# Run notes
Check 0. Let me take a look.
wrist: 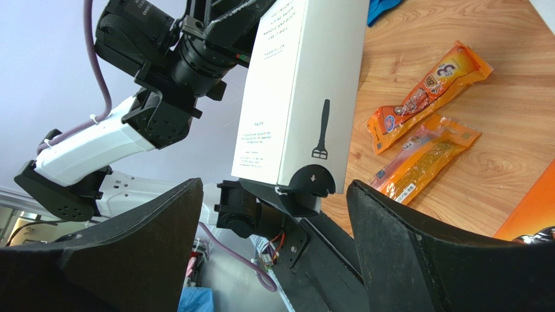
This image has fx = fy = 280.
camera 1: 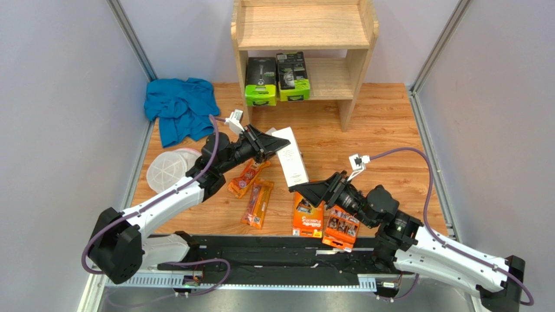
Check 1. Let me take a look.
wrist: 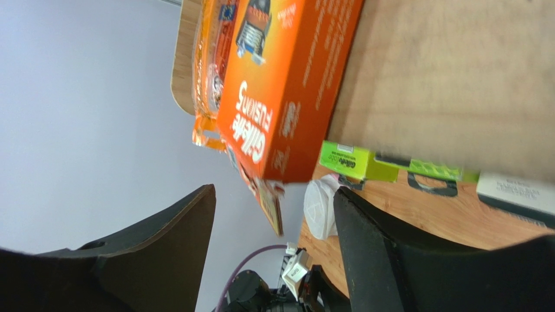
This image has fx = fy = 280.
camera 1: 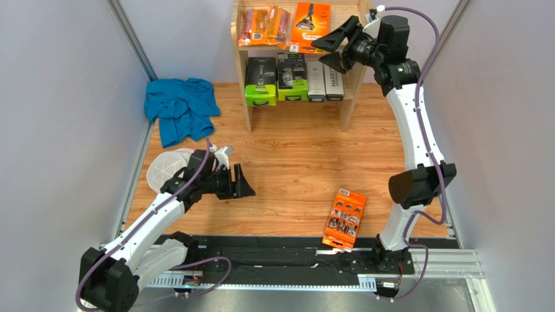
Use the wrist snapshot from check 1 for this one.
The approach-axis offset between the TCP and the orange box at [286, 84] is 0.2 inches.
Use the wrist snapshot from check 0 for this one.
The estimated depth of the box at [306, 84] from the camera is 5.2 inches.
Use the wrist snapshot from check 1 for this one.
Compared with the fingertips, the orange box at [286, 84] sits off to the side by 0.2 inches to the right.
